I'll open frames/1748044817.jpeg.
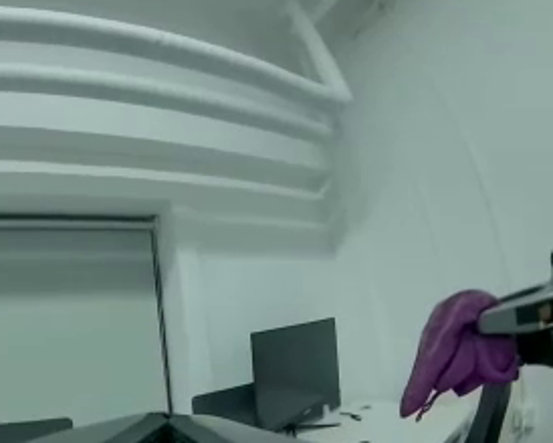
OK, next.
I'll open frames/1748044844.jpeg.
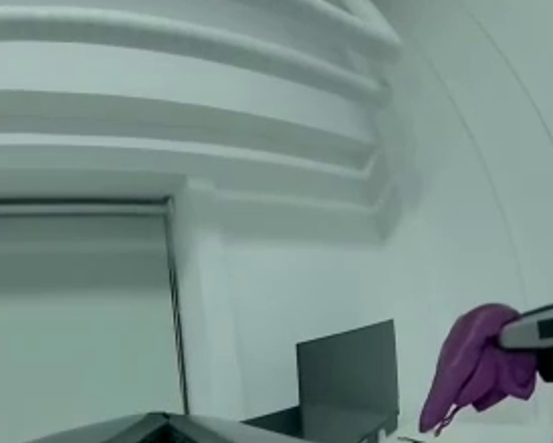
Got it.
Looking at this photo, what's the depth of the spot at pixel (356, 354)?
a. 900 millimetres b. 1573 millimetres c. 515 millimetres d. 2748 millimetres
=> a
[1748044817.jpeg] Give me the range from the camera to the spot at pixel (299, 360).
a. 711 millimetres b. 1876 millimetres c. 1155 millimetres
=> c
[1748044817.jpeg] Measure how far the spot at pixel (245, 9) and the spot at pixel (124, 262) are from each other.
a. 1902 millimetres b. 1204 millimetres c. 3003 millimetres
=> a
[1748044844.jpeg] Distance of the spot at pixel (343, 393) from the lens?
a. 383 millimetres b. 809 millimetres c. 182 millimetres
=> b
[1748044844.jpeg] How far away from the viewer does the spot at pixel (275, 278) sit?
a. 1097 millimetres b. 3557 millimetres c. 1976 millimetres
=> a
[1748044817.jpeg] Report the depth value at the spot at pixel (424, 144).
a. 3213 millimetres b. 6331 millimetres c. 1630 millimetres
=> c
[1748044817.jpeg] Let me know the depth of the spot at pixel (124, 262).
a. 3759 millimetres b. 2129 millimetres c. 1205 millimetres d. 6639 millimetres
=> c
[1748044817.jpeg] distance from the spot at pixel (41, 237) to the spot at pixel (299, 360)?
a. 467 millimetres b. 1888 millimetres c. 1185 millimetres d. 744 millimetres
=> c
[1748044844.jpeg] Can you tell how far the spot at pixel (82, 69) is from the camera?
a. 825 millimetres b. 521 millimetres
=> a
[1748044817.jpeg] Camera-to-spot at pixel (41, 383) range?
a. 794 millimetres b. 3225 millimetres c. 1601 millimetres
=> a
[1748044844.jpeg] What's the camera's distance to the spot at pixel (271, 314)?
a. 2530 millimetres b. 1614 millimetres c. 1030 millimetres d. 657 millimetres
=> c
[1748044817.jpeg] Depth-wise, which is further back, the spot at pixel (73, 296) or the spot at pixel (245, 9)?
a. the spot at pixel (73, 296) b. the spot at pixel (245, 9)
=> b
